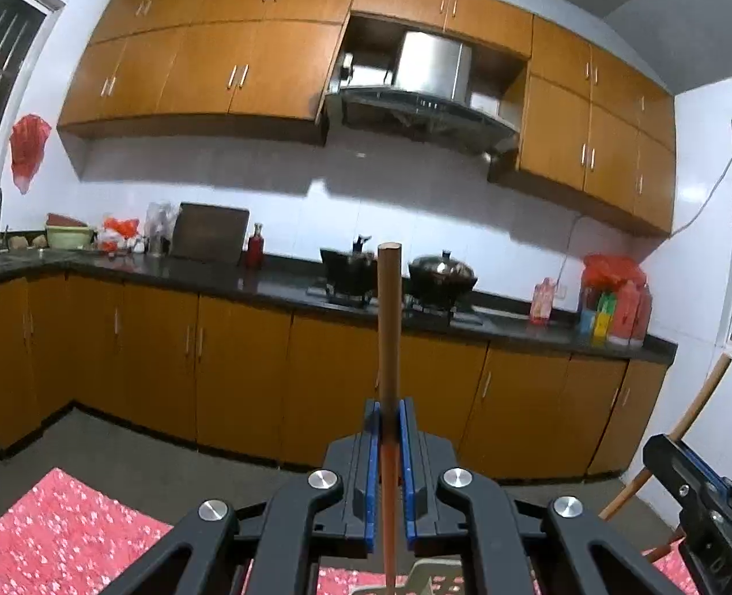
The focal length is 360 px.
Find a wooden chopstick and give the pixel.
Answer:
(389, 326)

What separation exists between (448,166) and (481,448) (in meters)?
1.429

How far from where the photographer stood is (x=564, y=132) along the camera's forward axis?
1.421 meters

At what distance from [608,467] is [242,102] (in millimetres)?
2635

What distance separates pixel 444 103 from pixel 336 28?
25.42 inches

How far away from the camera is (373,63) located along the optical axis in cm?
168.4

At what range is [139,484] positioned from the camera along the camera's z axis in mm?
1043

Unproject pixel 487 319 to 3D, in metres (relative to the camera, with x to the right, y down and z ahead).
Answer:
(0.568, 0.098, 1.601)

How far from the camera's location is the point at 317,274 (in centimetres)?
182.1

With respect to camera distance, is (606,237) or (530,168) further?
(606,237)

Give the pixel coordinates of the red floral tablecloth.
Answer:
(45, 551)

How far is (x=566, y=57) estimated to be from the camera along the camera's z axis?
1.352 meters

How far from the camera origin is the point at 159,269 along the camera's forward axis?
1383mm

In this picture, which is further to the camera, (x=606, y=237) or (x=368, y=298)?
(x=606, y=237)

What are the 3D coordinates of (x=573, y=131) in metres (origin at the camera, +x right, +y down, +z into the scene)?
(1.017, -0.856, 1.420)

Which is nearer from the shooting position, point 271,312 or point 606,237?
point 271,312

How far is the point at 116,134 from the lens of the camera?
1599mm

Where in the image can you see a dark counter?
(276, 283)

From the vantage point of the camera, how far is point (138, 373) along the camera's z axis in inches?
50.99

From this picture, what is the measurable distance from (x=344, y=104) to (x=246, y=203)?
73.6cm
